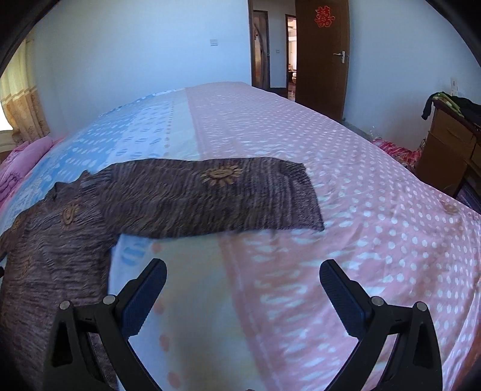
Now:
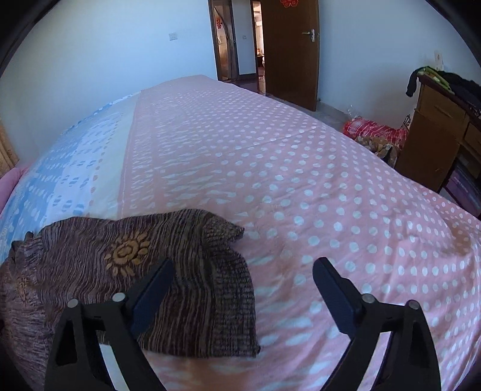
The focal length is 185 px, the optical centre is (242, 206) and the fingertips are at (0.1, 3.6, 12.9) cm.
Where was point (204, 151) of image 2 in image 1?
[268, 131]
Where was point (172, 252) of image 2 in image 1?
[263, 173]
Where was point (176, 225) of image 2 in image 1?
[262, 162]
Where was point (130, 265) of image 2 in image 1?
[230, 177]
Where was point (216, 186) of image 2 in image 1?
[283, 149]
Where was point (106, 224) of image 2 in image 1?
[193, 162]
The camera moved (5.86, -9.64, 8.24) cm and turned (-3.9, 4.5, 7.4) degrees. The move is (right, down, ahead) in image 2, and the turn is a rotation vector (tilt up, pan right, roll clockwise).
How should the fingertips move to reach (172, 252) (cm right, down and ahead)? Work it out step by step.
Same point in image 1: (263, 173)
Lens distortion: small
Without the rotation = (263, 173) rotated by (3.9, -4.5, -7.4) degrees = (243, 159)
Parallax in y = 159 - 252 = -93 px
Pixels from centre = 159 - 206 = -47 px
Depth = (focal length * move down - pixels from centre * move ahead) / parallax = (185 * (-9.64) - (-47) * 8.24) / (-93) = (-1783.4 - (-387.28)) / (-93) = -1396.12 / (-93) = 15.0 cm
Right of the camera: about -6.1 cm
Down from the camera: about 4.0 cm
From the fingertips = (right, down, depth) - fingertips = (-6.1, 4.0, 15.0) - (0.1, 3.6, 12.9) = (-6.2, 0.4, 2.1) cm
Between the fingers? no
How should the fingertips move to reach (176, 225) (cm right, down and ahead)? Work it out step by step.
Same point in image 1: (262, 162)
Lens distortion: small
Without the rotation = (262, 162) rotated by (3.9, -4.5, -7.4) degrees = (241, 147)
Parallax in y = 147 - 225 = -78 px
Pixels from centre = 147 - 206 = -59 px
Depth = (focal length * move down - pixels from centre * move ahead) / parallax = (185 * (-9.64) - (-59) * 8.24) / (-78) = (-1783.4 - (-486.16)) / (-78) = -1297.24 / (-78) = 16.6 cm
Right of the camera: about -6.2 cm
Down from the camera: about 1.7 cm
From the fingertips = (right, down, depth) - fingertips = (-6.2, 1.7, 16.6) - (0.1, 3.6, 12.9) = (-6.3, -1.9, 3.7) cm
Between the fingers? no
